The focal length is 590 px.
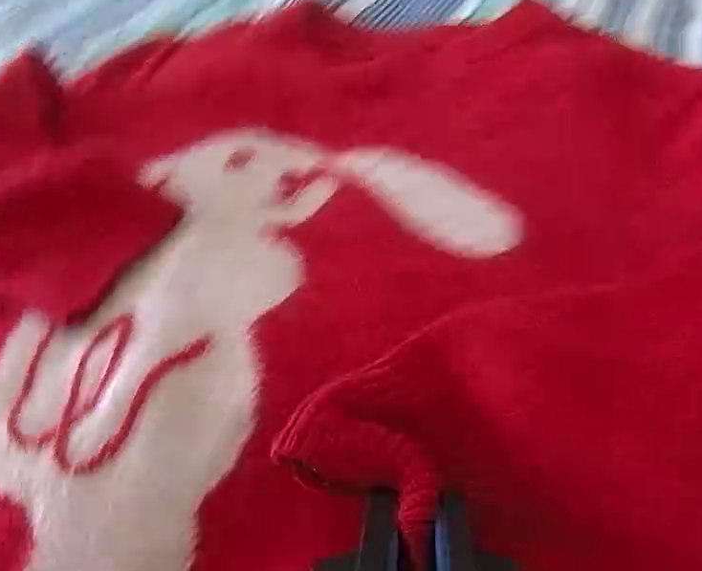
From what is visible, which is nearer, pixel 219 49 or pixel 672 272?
pixel 672 272

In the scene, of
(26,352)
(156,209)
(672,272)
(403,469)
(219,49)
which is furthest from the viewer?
(219,49)

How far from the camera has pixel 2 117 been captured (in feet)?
0.86

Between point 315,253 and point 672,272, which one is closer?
point 672,272

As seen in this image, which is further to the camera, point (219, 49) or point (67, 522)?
point (219, 49)

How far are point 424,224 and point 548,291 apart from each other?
0.156 ft

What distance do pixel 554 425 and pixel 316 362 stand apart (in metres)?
0.06

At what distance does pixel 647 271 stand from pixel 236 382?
0.371 feet

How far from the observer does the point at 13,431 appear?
155 mm

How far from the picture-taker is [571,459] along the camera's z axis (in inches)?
4.53

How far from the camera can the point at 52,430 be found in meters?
0.15

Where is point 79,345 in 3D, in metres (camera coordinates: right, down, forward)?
(-0.087, 0.017, 0.174)

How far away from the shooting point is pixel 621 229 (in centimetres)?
16.4

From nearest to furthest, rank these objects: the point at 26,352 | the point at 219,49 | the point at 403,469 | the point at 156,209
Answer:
1. the point at 403,469
2. the point at 26,352
3. the point at 156,209
4. the point at 219,49

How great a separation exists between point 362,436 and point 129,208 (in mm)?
134

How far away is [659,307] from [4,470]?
18.7 cm

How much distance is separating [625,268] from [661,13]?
0.684ft

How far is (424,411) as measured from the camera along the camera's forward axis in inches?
5.08

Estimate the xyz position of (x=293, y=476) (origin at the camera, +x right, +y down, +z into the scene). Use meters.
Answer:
(-0.014, 0.044, 0.131)

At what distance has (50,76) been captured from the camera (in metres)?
0.29

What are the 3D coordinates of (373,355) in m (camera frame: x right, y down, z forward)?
(0.006, 0.018, 0.149)

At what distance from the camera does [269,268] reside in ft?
0.60

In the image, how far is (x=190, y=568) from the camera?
0.12 m
